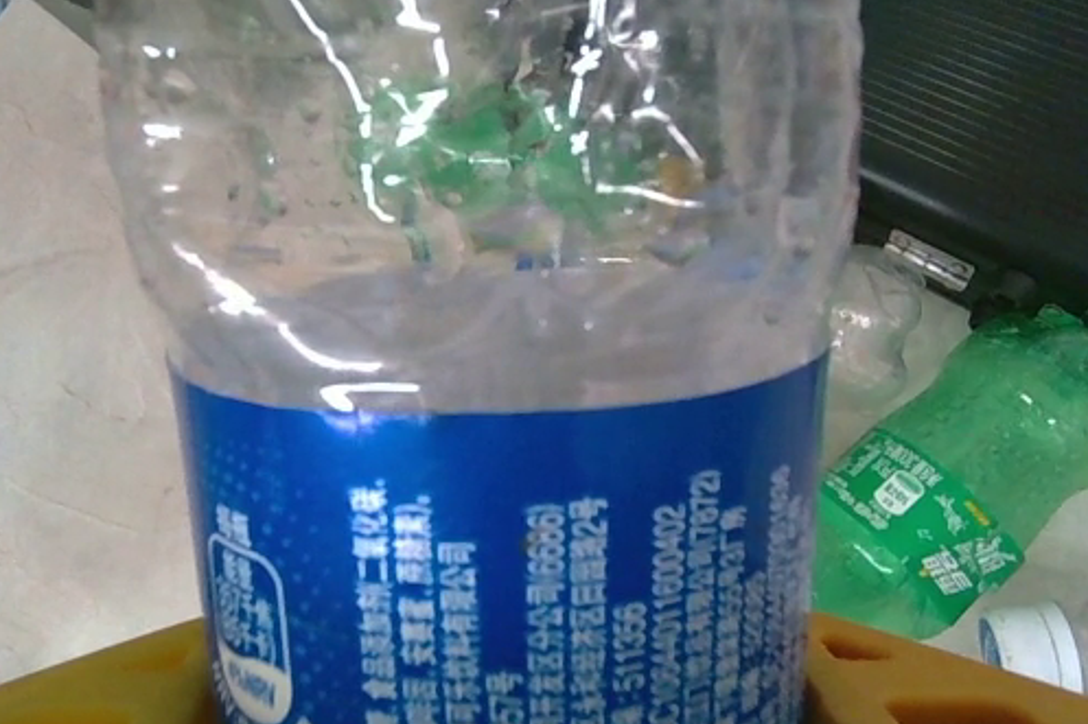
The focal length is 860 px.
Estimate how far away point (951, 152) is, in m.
0.301
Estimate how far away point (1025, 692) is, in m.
0.069
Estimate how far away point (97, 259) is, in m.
0.474
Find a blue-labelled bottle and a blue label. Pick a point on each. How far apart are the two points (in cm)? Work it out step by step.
Blue-labelled bottle: at (480, 92), depth ≈ 5.9 cm
Blue label: at (504, 633), depth ≈ 5.2 cm
Gap across the image ≈ 3.5 cm
Depth gap = 5.9 - 5.2 = 0.7 cm
Total distance = √(gap across the image² + depth gap²) = √(3.5² + 0.7²) = 3.6 cm
